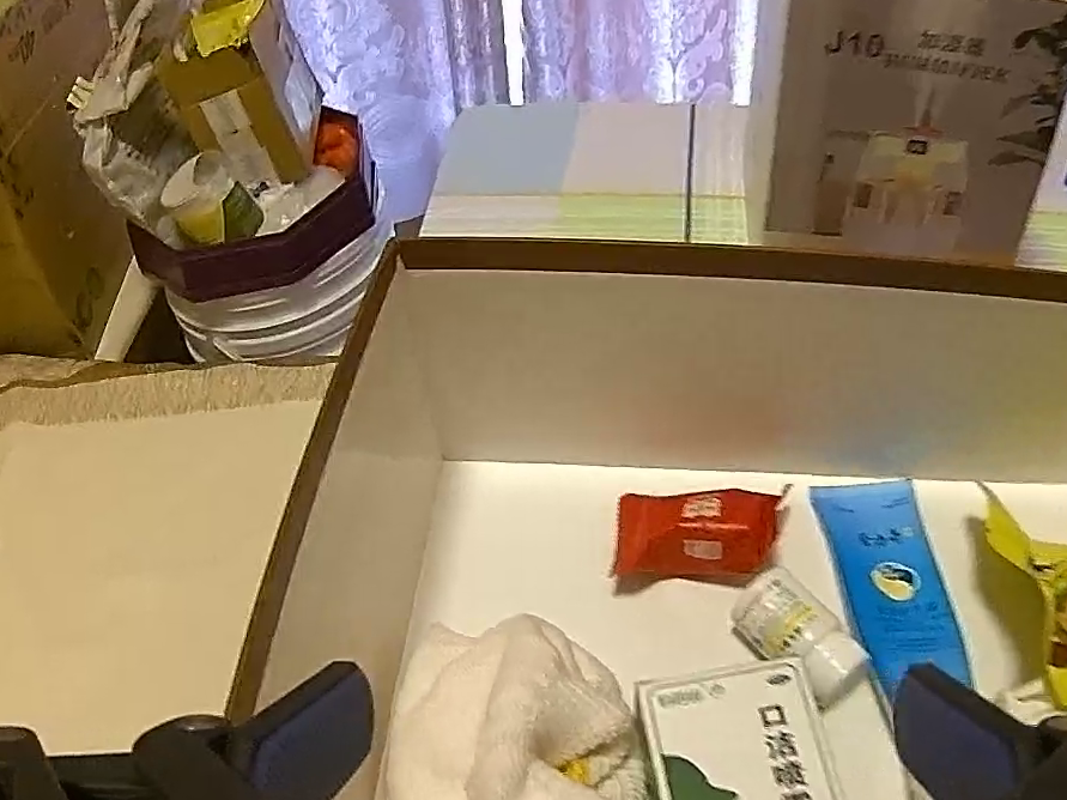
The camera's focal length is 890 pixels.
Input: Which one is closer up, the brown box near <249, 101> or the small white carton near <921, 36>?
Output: small white carton
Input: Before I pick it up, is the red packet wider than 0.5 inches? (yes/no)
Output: Yes
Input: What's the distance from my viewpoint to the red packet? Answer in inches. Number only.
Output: 12.6
